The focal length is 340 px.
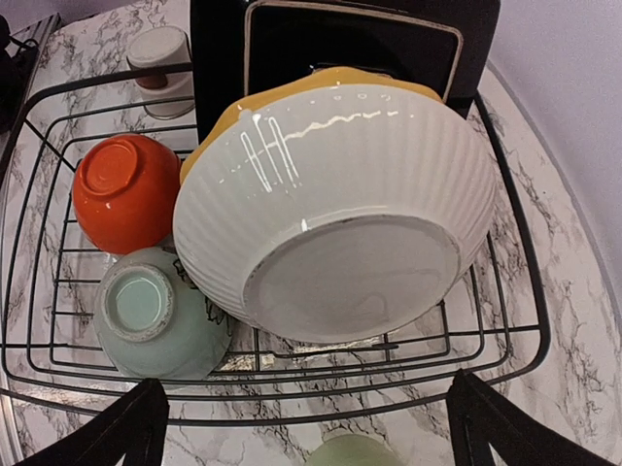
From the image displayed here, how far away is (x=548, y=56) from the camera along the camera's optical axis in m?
0.34

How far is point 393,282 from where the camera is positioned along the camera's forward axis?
168 millimetres

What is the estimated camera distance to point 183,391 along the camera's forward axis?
0.25 meters

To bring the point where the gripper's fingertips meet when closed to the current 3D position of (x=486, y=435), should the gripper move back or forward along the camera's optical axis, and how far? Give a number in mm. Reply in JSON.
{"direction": "back", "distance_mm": 23}

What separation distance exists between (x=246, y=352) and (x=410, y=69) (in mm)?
244

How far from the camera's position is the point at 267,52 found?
0.607ft

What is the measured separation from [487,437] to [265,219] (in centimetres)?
11.6

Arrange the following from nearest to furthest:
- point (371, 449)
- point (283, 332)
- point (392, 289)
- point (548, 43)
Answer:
point (392, 289), point (283, 332), point (371, 449), point (548, 43)

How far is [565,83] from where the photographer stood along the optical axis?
1.096 feet

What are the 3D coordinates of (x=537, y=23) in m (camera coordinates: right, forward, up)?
(0.339, 0.336, 0.299)

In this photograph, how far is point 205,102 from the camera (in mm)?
216

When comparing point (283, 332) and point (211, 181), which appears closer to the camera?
point (211, 181)

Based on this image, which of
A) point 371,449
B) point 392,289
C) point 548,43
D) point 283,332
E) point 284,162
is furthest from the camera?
point 548,43

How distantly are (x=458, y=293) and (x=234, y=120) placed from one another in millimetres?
261

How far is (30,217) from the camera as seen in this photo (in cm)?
29.5

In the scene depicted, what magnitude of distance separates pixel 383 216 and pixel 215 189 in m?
0.07

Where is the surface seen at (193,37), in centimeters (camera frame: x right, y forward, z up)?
(-7.1, 18.4, 12.5)

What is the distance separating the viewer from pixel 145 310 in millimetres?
199

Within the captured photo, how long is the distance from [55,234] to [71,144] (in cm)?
11.8

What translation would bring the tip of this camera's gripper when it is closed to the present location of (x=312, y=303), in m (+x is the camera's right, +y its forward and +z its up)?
(0.002, 0.079, 0.013)

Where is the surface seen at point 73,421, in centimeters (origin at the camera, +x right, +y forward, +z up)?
(-21.5, 22.6, -17.9)

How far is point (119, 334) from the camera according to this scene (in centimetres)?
19.0

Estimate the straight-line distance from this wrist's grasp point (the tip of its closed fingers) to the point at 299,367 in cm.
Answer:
18.2

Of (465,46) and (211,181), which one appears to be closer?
(211,181)

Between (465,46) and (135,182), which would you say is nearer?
(465,46)

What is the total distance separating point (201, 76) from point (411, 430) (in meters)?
0.33

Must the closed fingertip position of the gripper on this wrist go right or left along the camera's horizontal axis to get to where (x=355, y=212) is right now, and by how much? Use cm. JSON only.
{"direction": "right", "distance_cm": 1.9}
